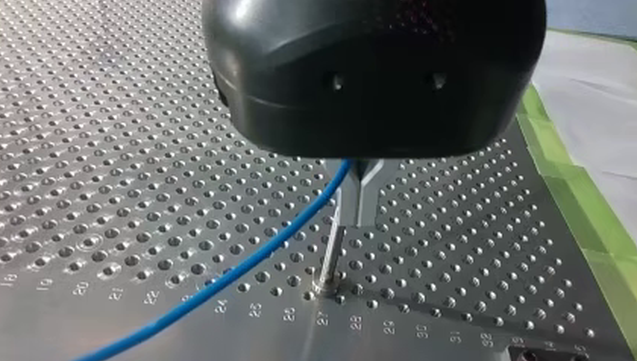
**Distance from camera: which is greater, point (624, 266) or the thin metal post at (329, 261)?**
point (624, 266)

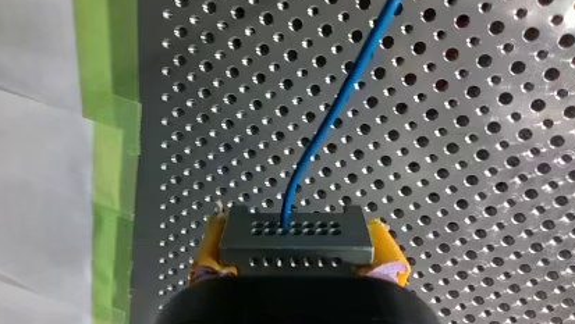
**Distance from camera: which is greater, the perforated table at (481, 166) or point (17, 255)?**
point (17, 255)

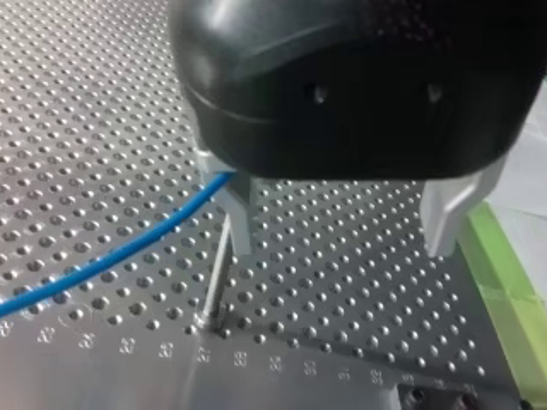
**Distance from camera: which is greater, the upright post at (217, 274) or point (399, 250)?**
point (399, 250)

